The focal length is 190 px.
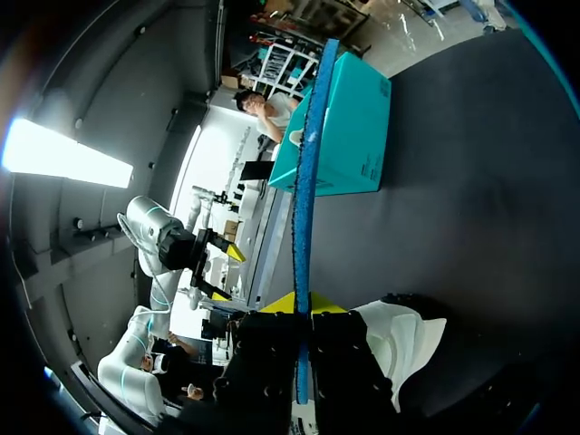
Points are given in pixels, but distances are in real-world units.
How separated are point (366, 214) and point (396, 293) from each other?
164 mm

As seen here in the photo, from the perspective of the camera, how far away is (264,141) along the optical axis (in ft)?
12.715

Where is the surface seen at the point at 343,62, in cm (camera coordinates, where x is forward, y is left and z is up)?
(28.5, -8.1, 33.6)

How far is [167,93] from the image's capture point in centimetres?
276.2

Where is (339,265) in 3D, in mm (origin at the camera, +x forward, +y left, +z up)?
(391, -74, -89)

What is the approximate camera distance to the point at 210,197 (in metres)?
1.450

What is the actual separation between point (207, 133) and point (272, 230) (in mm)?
4288

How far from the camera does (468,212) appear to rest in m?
0.167

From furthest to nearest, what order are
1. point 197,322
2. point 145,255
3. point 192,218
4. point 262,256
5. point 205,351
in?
point 197,322, point 205,351, point 192,218, point 262,256, point 145,255

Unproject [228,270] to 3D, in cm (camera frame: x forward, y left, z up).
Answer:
(409.9, 175.7, -110.4)

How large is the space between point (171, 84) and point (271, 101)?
12.459 ft

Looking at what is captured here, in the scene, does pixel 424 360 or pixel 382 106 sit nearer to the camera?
pixel 424 360

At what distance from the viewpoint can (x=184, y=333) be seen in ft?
13.204

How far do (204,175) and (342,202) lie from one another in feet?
15.044

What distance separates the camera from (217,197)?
148.1 cm

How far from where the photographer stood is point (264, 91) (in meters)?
3.719

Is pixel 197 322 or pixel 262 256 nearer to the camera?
pixel 262 256

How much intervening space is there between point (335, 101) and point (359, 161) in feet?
0.385

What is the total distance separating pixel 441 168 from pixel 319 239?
350 millimetres

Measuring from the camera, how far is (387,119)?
0.336 m

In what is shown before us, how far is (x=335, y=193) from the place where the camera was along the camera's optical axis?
46.0cm

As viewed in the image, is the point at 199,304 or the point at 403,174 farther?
the point at 199,304

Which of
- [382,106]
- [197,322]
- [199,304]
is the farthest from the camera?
[197,322]
